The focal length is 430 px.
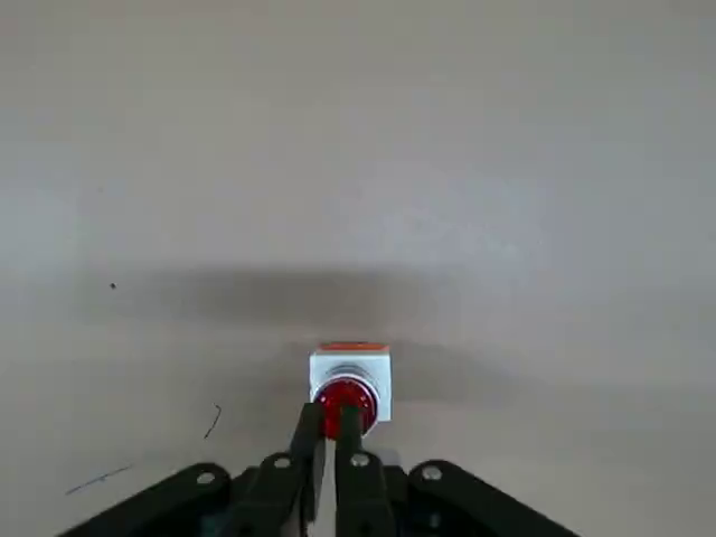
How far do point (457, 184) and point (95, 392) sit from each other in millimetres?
242

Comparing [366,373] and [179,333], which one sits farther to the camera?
[179,333]

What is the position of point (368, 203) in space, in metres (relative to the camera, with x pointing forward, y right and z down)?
(0.245, 0.005, -0.038)

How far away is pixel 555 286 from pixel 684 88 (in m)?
0.13

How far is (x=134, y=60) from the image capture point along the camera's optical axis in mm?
251

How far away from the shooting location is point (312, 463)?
11.9 cm

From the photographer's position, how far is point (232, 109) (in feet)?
0.81

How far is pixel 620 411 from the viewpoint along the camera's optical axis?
23.9 cm

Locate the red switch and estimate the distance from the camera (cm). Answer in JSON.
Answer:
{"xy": [350, 386], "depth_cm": 17.8}

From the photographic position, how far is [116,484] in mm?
252

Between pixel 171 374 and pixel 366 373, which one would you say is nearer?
pixel 366 373

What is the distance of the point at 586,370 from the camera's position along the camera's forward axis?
0.24 metres

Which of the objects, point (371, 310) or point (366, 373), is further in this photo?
point (371, 310)

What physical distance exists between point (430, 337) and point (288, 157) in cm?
13.0

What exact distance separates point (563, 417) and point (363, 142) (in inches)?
7.52

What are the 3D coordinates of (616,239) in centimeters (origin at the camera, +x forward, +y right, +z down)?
(23.9, 14.3, -1.7)

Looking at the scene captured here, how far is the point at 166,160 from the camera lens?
0.25m

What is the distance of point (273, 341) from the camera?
0.813 feet
